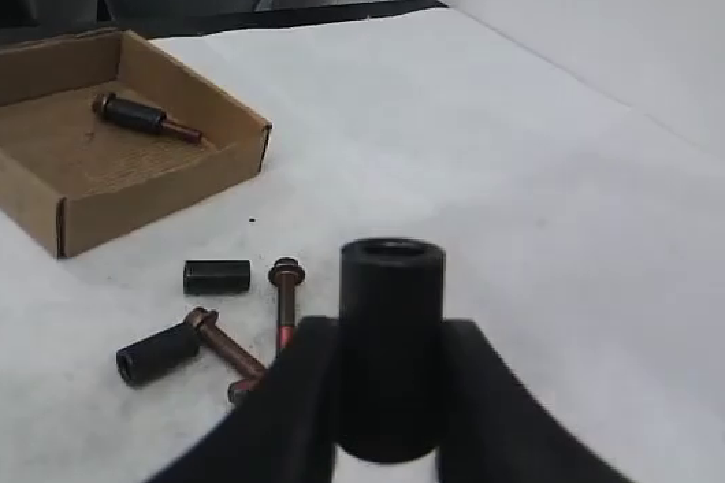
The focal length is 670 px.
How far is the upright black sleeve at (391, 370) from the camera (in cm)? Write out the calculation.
Real span ≈ 3.6 cm
Edge pixels: (390, 463), (393, 239)
Span in the image = sqrt((393 - 390)^2 + (463 - 239)^2) = 224 px
Distance from the camera = focal length * real span / span in the image = 670 * 3.6 / 224 = 10.8 cm
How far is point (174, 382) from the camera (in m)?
0.311
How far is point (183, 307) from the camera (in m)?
0.349
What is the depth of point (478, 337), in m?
0.109
